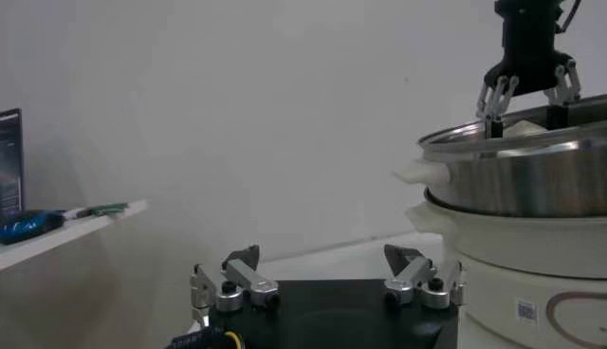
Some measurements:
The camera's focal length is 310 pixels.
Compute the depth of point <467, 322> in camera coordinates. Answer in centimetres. 36.4 centimetres
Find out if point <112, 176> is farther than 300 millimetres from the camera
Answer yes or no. yes
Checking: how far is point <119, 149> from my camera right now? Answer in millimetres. 736 millimetres
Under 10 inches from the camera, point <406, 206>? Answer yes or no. no
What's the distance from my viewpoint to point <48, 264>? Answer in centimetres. 80.7 centimetres
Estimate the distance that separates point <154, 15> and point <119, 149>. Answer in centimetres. 31.3 centimetres
